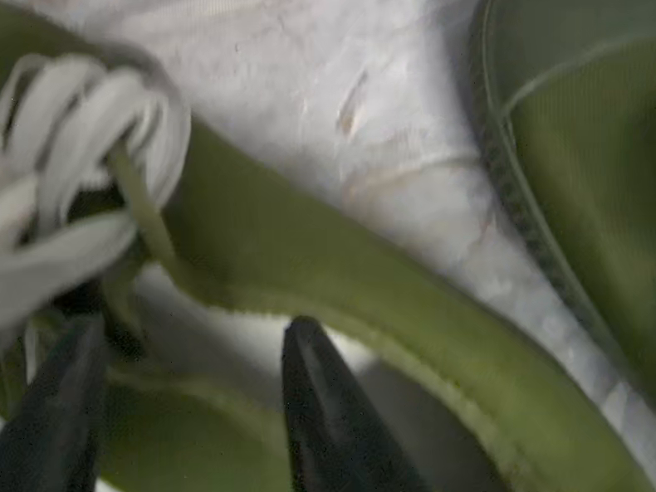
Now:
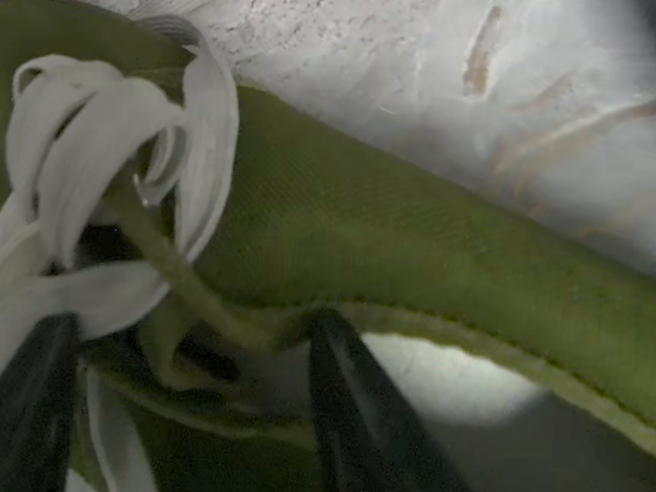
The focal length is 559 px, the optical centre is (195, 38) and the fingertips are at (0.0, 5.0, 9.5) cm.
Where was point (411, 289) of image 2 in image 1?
[299, 278]
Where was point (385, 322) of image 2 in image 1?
[279, 303]
